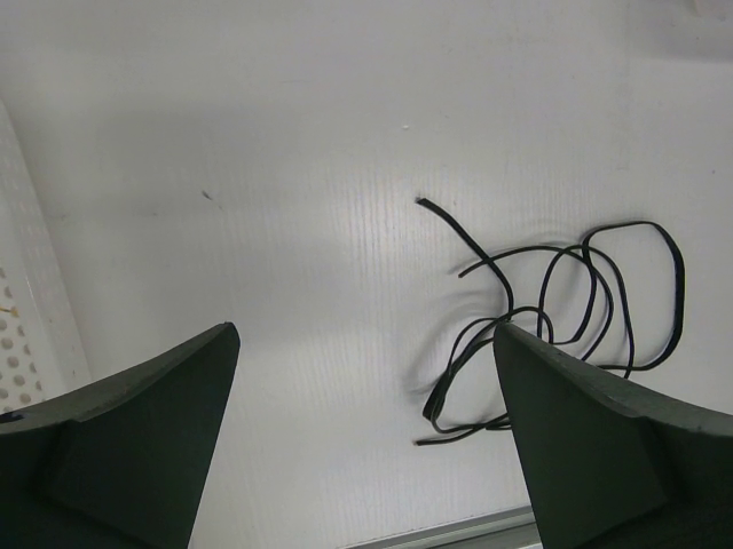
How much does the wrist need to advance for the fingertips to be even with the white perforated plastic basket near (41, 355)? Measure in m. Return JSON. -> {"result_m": 0.051}
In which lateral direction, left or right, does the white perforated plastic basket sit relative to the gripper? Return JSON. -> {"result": "left"}
